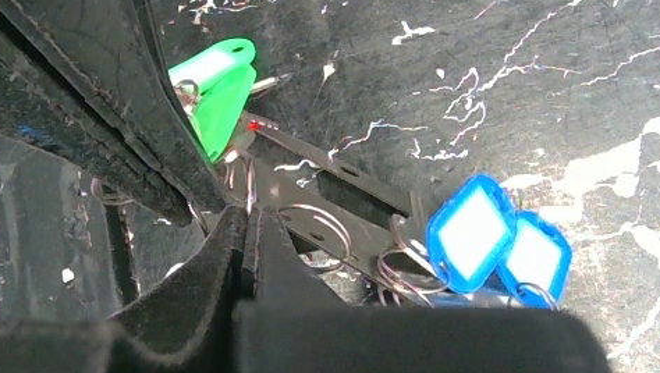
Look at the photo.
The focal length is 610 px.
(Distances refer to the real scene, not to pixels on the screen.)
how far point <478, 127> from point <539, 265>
approximately 55 millimeters

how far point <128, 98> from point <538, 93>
approximately 168 millimeters

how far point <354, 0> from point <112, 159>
approximately 160 millimeters

